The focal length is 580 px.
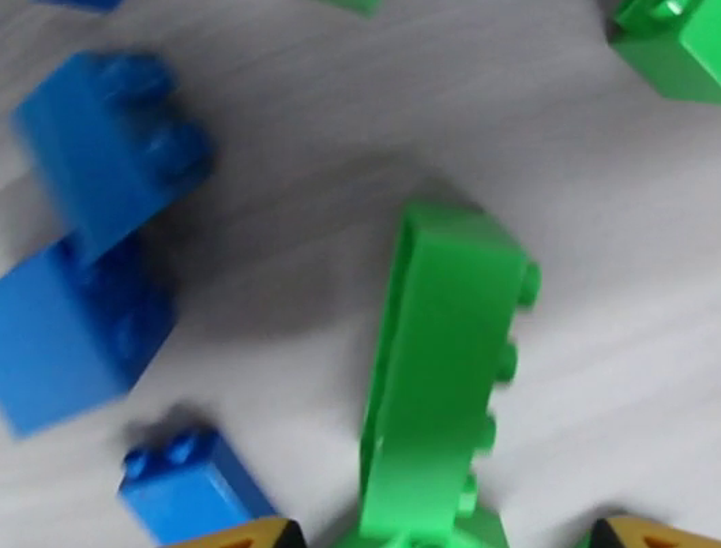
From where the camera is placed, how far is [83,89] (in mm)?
82

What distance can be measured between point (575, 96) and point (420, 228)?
5.0 cm

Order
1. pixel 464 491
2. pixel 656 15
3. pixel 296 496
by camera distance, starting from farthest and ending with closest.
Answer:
pixel 296 496
pixel 464 491
pixel 656 15

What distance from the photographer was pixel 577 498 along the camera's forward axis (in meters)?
0.146

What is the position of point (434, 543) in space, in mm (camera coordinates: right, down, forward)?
(16, 65, 126)

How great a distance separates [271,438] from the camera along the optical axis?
0.451 ft

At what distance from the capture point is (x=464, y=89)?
0.112 meters

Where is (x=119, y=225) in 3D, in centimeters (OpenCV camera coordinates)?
(-4.1, -0.8, 8.9)

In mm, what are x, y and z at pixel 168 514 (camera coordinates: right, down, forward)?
(-50, 59, 127)

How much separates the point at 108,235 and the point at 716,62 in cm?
10.9

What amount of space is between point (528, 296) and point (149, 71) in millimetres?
82

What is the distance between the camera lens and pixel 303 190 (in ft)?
0.390

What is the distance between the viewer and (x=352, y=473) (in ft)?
0.463

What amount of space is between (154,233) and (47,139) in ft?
0.133

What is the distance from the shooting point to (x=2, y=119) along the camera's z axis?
112 mm

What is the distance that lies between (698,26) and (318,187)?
3.19 inches

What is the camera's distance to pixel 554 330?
129 millimetres

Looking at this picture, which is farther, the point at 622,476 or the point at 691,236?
the point at 622,476

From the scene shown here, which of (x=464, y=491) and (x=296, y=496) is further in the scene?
(x=296, y=496)

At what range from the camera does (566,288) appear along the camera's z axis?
0.126 metres

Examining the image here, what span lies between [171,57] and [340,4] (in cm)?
3.7

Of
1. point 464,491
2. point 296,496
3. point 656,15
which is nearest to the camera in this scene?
point 656,15

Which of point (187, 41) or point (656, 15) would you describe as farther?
point (187, 41)
